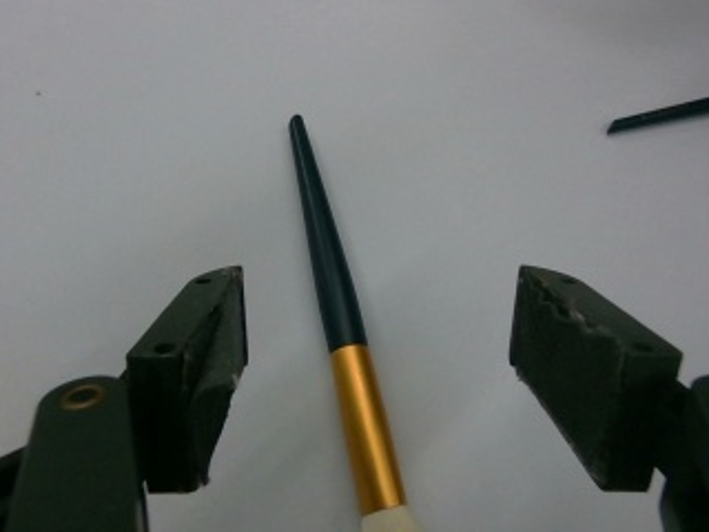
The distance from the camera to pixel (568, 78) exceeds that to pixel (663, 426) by 6.2 in.
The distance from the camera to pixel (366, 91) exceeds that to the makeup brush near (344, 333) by 2.5 in.
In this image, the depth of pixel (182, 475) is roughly 2.8 in.
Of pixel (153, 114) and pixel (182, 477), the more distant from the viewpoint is pixel (153, 114).
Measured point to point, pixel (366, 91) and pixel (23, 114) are 6.1 in apart.
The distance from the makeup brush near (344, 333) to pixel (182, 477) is 3.5 in.
